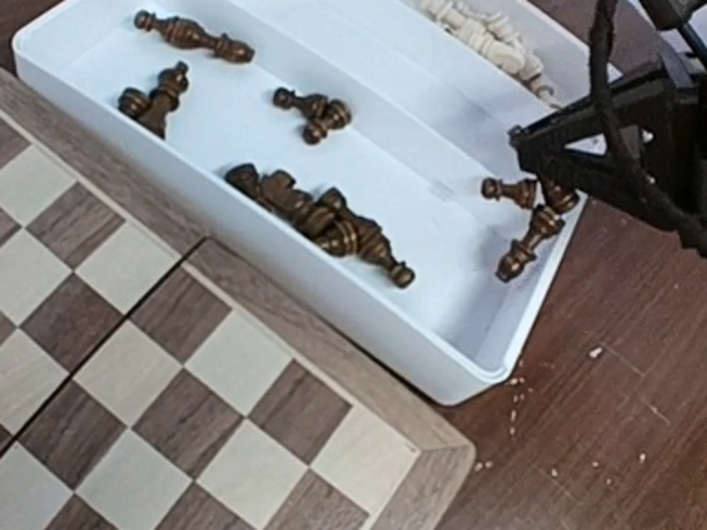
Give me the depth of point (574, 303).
33.1 centimetres
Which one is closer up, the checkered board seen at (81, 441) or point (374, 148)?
the checkered board seen at (81, 441)
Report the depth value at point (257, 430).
21.7 centimetres
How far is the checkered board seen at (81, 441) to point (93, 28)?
21.7 centimetres
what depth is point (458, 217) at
32.3 centimetres
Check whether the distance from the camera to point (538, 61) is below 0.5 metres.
yes
